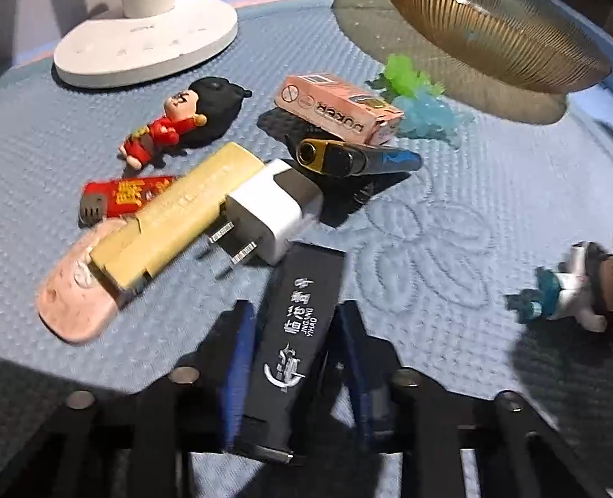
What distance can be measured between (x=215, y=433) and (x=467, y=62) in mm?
304

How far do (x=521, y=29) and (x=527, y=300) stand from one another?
0.39m

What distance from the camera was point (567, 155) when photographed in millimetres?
222

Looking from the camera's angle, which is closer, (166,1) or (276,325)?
(276,325)

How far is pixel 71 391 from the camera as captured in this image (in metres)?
0.10

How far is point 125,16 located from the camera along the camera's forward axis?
22.5 centimetres

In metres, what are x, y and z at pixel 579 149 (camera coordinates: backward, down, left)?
(-0.231, -0.083, -0.247)

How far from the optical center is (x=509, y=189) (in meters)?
0.19

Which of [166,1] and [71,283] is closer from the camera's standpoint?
[71,283]

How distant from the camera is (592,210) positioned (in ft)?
0.63

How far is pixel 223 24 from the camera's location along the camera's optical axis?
219mm

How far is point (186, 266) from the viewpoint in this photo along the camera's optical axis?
13.7cm

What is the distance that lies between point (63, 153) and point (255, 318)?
0.15 meters

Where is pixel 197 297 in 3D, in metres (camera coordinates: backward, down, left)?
(-0.131, 0.019, 0.042)

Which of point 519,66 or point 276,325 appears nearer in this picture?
point 276,325

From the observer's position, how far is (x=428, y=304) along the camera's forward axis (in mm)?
142

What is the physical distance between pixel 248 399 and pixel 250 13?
31.0 centimetres
